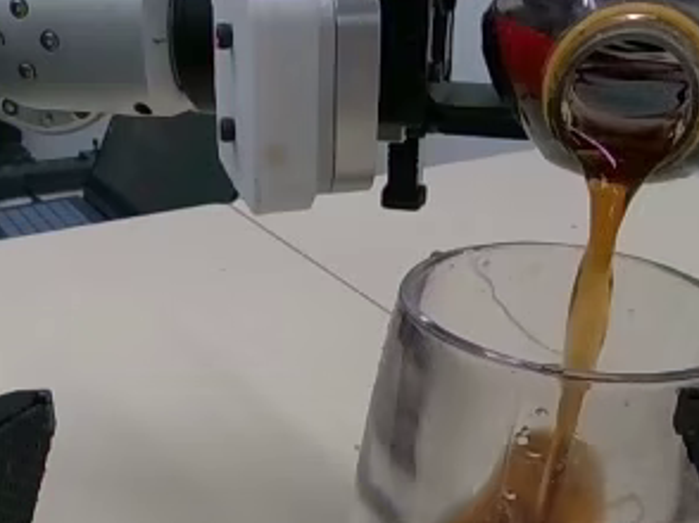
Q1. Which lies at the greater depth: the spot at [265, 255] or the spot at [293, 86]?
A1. spot at [265, 255]

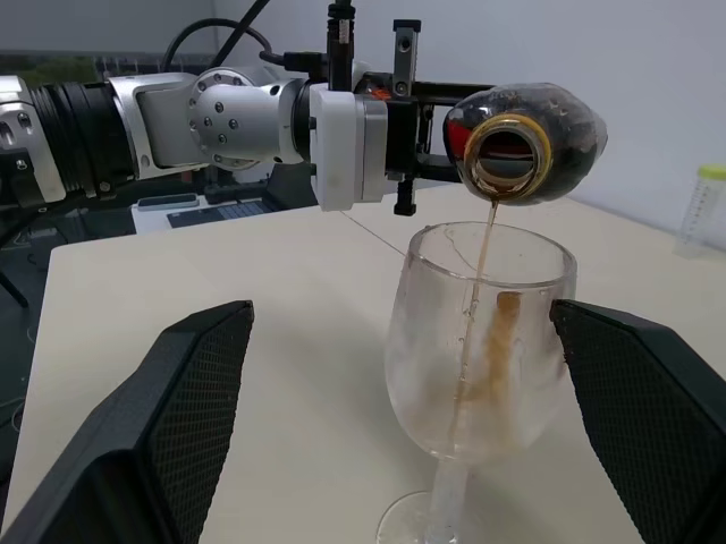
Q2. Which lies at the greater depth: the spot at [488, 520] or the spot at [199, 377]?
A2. spot at [488, 520]

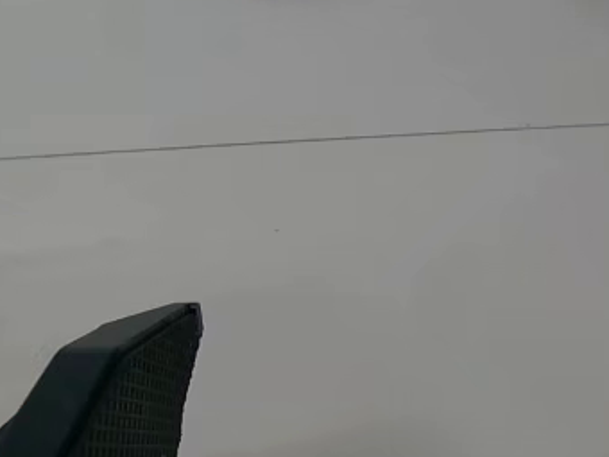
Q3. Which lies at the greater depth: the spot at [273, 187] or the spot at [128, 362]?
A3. spot at [273, 187]

